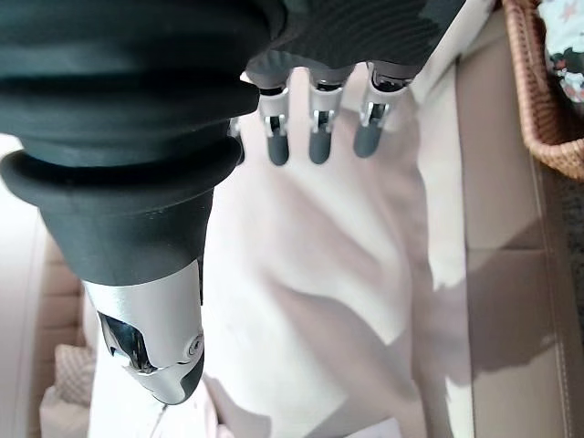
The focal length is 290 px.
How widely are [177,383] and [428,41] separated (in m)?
0.126

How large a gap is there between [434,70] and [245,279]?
311 millimetres

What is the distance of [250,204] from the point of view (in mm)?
322

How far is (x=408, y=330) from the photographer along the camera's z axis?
0.991ft

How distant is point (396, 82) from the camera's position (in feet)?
0.389

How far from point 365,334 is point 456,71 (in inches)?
12.26

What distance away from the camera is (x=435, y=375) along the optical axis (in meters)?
0.303

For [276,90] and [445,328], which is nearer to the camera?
[276,90]

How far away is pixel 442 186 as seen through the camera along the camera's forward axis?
1.045 feet

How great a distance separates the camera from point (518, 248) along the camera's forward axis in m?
0.277

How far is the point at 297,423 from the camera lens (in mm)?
275

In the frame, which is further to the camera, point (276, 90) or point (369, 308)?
point (369, 308)

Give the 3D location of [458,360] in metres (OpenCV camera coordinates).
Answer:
(0.182, 0.133, 0.297)

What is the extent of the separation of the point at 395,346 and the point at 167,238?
0.292m

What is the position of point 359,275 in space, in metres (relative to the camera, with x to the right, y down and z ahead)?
(0.080, 0.044, 0.293)

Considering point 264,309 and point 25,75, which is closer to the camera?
point 25,75

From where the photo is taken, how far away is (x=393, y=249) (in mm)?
305

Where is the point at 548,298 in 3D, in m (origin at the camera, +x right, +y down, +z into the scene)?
(0.250, 0.063, 0.269)

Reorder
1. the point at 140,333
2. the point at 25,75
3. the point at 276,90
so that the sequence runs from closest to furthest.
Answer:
the point at 25,75 < the point at 140,333 < the point at 276,90

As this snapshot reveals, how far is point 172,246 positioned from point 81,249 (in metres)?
0.019

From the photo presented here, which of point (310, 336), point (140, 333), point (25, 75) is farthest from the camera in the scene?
point (310, 336)

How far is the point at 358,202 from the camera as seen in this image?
11.85 inches

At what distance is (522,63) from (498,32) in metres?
0.061
